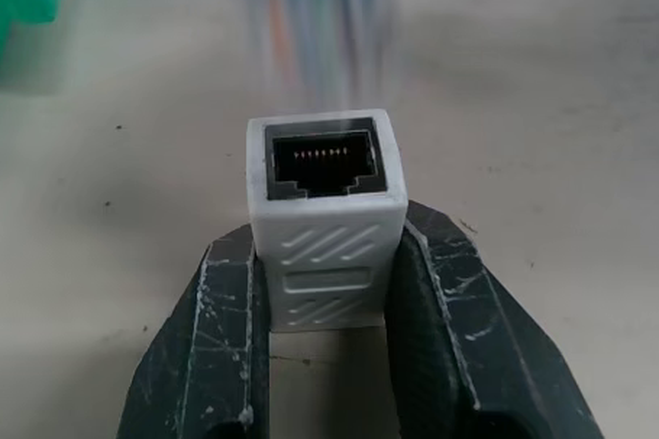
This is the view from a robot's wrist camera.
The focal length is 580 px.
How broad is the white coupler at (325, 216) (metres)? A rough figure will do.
0.02
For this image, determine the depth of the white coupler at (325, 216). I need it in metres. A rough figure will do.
0.08
